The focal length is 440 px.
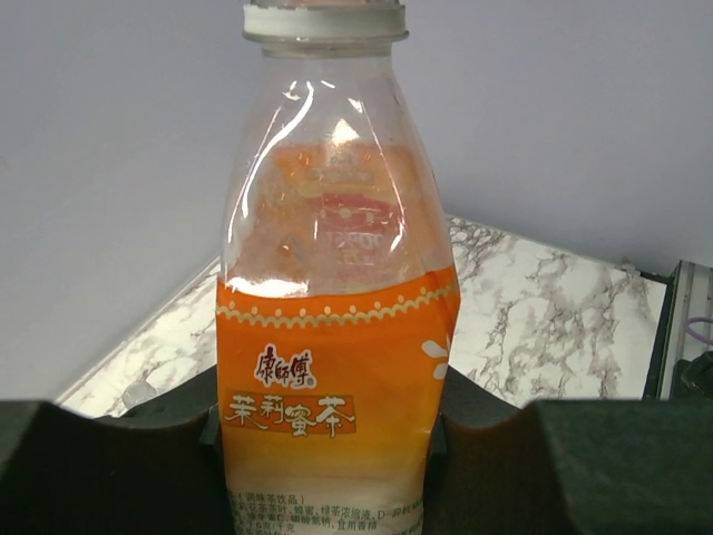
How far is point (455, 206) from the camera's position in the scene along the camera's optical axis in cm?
90.0

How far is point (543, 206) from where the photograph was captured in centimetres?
79.1

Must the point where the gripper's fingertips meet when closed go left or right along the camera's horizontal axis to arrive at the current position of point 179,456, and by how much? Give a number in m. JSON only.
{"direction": "left", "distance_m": 0.017}

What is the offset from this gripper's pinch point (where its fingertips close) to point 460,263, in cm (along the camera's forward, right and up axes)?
(62.5, 18.5, 3.5)

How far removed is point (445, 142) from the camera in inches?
31.96

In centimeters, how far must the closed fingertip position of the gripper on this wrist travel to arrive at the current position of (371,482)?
7.4

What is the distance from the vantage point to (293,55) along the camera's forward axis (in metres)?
0.07

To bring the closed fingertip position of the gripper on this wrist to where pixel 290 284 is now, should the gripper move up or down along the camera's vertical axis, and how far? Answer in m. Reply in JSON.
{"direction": "up", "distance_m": 0.017}

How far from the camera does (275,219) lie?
0.07 m

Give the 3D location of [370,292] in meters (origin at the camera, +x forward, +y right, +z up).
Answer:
(0.072, 0.002, -0.003)

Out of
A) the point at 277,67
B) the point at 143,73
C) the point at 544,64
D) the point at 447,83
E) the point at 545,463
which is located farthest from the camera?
the point at 447,83

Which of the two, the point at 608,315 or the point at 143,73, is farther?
the point at 608,315

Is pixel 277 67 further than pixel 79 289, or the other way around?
pixel 79 289

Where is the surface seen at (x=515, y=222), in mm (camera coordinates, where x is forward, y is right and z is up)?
(847, 301, 98)

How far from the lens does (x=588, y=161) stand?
69.5 centimetres

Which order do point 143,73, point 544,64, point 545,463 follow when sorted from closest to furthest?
point 545,463
point 143,73
point 544,64

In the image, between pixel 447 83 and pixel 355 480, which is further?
pixel 447 83

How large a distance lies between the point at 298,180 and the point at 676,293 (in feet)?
2.62

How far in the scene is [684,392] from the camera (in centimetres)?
56.3

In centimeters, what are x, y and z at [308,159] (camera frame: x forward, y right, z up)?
(7.7, -0.9, 2.0)

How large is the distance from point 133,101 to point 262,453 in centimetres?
65.2

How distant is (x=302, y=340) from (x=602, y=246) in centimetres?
84.2

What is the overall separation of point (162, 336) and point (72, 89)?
378mm

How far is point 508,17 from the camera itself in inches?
24.35

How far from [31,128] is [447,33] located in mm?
585

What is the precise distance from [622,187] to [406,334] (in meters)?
0.76

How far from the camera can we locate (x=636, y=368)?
0.61 m
